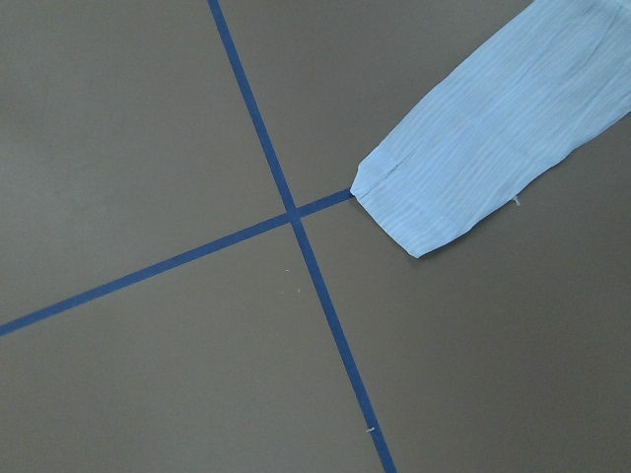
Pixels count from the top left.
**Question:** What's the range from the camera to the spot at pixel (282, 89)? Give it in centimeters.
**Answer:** Around 44.8cm

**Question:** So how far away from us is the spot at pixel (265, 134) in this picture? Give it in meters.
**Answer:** Around 0.444m

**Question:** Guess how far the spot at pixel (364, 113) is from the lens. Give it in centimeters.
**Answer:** Around 43.6cm

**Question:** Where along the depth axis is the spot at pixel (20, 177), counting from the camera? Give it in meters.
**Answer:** Around 0.468m

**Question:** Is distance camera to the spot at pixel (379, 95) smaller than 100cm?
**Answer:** Yes

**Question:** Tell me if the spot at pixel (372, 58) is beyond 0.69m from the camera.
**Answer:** No

